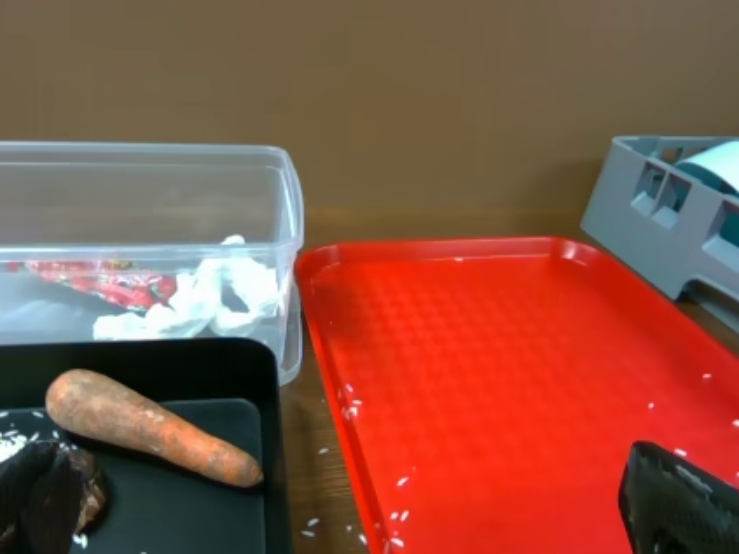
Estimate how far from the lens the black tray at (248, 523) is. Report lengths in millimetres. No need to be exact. About 279 mm.
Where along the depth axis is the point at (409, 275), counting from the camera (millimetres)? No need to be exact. About 505 mm.
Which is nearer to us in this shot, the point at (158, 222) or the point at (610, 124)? The point at (158, 222).
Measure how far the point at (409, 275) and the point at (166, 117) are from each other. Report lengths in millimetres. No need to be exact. About 283 mm.
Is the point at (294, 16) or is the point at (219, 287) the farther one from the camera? The point at (294, 16).
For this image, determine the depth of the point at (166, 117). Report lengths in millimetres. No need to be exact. About 546 mm.
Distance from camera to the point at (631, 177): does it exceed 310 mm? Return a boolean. True
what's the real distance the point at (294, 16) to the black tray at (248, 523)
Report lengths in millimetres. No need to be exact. About 440 mm.
